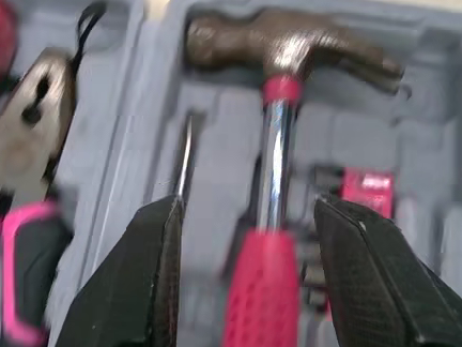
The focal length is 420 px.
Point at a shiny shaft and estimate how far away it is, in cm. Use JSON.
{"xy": [279, 112], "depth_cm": 14.2}
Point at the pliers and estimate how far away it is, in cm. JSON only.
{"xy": [5, 201], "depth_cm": 14.2}
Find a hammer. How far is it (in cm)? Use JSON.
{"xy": [283, 41], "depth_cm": 14.6}
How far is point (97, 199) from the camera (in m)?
0.136
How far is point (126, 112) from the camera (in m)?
0.143
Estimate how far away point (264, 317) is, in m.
0.124
